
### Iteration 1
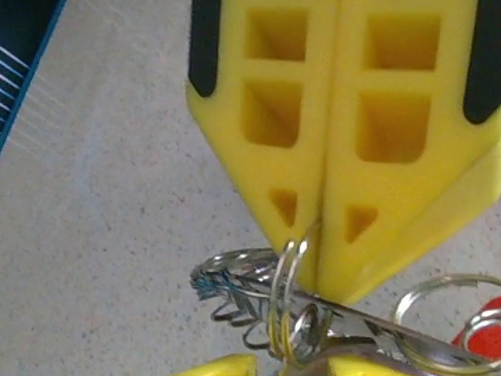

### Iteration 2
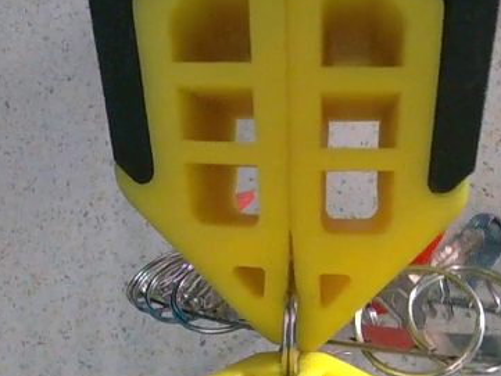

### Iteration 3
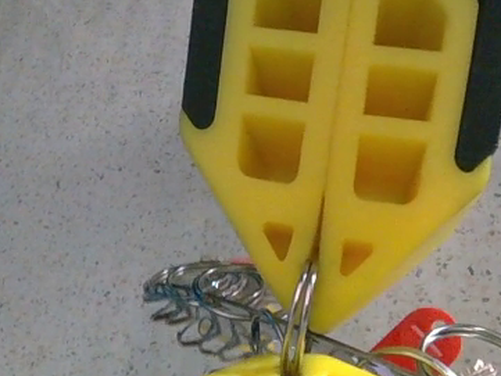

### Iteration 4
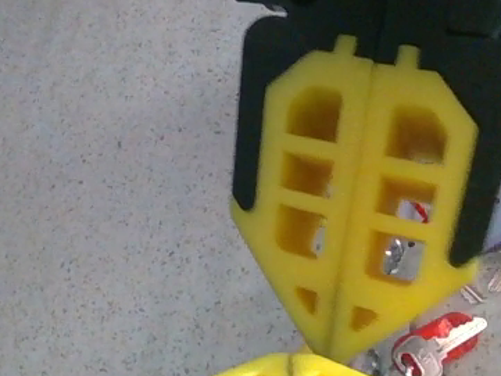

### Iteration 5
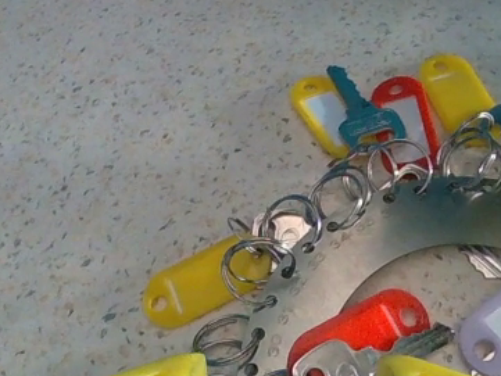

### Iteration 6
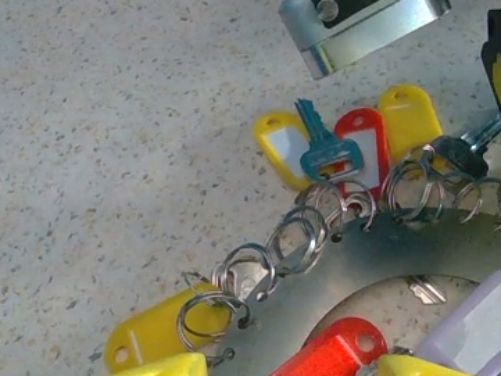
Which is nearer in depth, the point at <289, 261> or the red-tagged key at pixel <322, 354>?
the red-tagged key at pixel <322, 354>

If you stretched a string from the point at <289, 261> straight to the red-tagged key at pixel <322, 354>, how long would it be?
4 centimetres

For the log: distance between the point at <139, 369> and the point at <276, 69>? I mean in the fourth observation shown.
32 centimetres

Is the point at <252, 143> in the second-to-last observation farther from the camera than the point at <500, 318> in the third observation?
nope

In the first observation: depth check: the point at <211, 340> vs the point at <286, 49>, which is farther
the point at <211, 340>

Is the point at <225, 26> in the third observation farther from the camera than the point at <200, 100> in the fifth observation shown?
nope

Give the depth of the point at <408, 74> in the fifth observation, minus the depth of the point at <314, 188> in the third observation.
14 centimetres

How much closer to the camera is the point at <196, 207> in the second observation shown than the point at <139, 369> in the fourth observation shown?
29 centimetres

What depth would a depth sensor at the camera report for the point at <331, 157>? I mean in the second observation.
7 centimetres

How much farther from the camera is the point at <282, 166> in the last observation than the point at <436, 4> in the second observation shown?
15 centimetres

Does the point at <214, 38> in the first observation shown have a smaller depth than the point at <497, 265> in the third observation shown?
yep

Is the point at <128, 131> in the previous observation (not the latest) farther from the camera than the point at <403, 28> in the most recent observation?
yep

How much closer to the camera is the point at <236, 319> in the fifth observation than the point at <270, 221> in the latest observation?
3 centimetres

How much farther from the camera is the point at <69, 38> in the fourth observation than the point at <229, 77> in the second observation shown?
48 centimetres

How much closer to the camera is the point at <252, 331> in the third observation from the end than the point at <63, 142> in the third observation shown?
13 centimetres

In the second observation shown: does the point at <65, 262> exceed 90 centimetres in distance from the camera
nope

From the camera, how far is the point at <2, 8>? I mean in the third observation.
62 centimetres

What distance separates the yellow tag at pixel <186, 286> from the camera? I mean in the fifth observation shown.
19 centimetres

